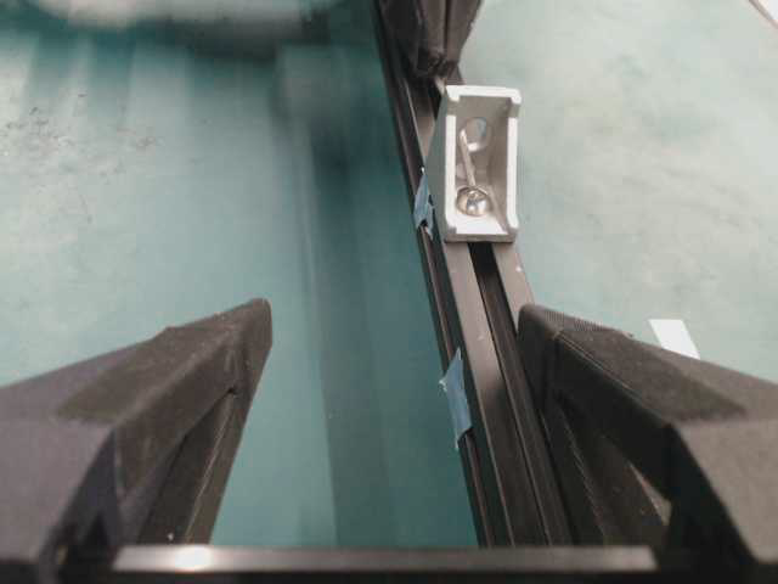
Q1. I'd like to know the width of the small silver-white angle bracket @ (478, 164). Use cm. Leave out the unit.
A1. 2.4

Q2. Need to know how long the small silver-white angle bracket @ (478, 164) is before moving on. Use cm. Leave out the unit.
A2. 3.8

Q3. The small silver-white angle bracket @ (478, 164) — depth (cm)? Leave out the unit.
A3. 20.3

